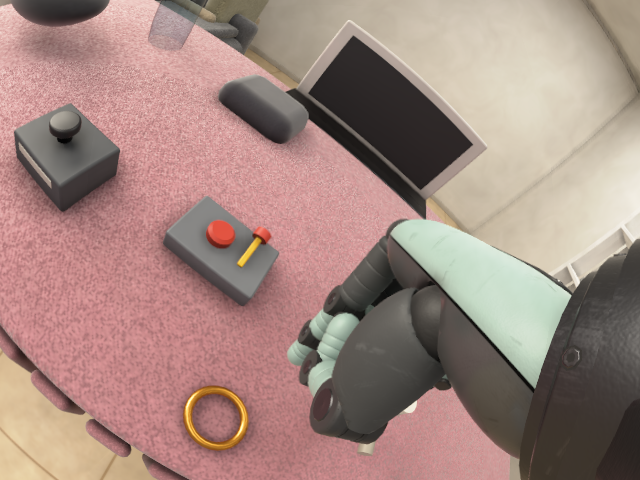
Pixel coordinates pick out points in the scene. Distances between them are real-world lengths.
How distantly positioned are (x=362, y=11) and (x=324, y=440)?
3.215m

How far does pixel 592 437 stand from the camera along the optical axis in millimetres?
21

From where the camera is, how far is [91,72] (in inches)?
15.45

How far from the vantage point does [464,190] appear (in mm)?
3117

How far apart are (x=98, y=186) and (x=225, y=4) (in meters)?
2.027

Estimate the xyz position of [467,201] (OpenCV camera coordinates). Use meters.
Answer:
(1.720, -0.449, 3.181)

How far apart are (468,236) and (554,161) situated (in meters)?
3.628

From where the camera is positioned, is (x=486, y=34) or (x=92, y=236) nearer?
(x=92, y=236)

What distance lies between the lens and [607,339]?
0.083 ft

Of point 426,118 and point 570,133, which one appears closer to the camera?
point 426,118

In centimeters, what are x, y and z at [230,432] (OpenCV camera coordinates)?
(-9.4, 20.2, 25.9)

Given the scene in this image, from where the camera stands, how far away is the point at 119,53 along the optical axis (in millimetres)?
466

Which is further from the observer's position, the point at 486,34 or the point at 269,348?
the point at 486,34

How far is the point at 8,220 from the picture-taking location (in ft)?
0.690

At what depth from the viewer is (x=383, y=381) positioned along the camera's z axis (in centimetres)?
7.3

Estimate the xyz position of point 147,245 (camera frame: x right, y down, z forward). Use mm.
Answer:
(-209, 7, 321)

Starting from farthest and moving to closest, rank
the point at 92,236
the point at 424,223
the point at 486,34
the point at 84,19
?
the point at 486,34 > the point at 84,19 > the point at 92,236 > the point at 424,223

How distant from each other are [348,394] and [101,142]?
39.2cm

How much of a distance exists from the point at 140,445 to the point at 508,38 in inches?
134.65

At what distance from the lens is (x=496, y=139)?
104.55 inches

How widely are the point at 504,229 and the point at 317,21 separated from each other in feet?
9.712

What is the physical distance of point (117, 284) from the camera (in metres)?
0.274

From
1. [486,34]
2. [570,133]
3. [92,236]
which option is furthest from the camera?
[570,133]
